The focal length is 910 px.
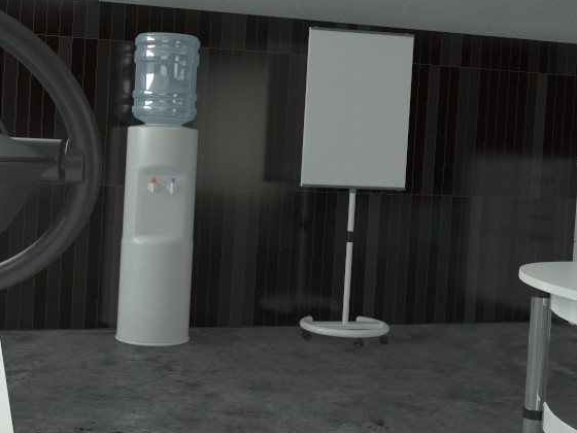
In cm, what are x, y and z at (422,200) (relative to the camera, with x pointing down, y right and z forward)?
(-11, 90, 623)

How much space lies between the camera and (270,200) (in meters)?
5.85

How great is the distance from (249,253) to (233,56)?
1250mm

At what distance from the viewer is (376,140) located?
5.62m

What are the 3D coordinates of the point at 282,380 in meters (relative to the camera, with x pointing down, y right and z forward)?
(0.81, -0.03, 4.59)

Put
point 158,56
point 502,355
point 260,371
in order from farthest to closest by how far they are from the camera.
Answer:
point 502,355, point 158,56, point 260,371

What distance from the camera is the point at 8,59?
17.1 feet

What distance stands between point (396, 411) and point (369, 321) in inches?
67.1

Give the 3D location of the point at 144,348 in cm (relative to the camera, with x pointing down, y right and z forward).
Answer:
(74, -80, 511)

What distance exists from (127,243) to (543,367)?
2558mm

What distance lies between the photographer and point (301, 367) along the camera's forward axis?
4.90 metres

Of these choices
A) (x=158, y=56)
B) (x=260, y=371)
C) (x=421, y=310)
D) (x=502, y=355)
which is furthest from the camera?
(x=421, y=310)

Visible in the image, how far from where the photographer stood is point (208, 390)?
434 cm

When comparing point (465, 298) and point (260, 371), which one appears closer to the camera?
point (260, 371)

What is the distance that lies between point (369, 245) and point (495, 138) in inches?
46.3

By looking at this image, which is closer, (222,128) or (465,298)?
(222,128)

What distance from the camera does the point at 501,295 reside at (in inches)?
257

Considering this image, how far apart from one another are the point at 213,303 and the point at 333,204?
1011mm

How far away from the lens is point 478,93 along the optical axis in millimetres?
6305

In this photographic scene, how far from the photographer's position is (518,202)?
6.49 metres

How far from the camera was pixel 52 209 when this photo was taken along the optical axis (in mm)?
5365

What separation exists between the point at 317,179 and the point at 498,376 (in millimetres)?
1525

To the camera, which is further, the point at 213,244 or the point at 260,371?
the point at 213,244
